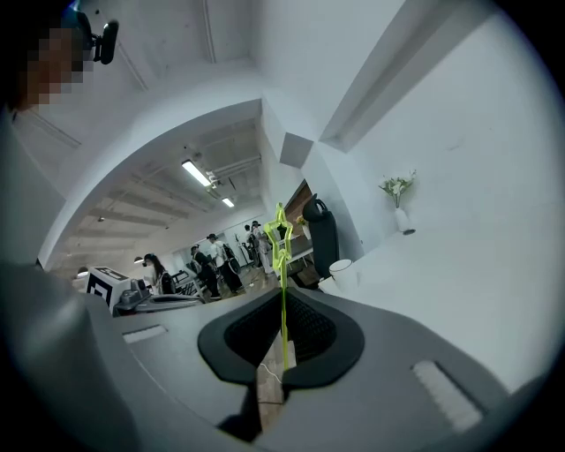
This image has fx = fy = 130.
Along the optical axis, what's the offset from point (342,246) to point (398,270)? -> -67.2 centimetres
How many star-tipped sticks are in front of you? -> There is one star-tipped stick.
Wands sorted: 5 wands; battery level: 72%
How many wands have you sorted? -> You have sorted 5 wands.
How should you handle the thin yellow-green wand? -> Grip it gently by its thin shaft and avoid squeezing or bending the decorated tip.
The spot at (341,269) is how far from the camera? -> 35.9 centimetres
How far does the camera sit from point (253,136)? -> 258.4 centimetres
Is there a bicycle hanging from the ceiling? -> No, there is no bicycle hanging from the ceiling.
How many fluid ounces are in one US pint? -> There are 16 US fluid ounces in one US pint.
